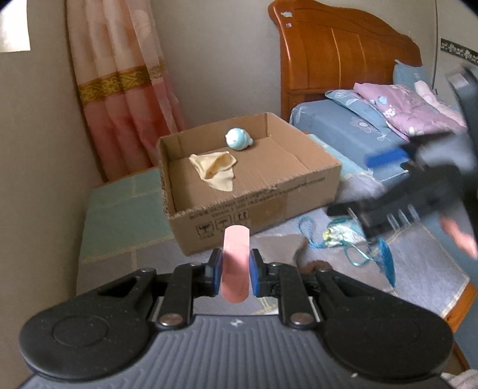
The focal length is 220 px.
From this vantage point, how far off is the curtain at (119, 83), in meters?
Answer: roughly 0.542 meters
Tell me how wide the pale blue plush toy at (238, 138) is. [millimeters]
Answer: roughly 49 millimeters
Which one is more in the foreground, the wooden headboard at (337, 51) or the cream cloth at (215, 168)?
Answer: the cream cloth
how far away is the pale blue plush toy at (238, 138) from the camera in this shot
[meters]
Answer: roughly 0.443 meters
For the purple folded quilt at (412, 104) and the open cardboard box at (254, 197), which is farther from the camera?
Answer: the purple folded quilt
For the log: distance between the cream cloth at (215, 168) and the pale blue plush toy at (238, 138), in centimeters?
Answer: roughly 8.9 centimeters
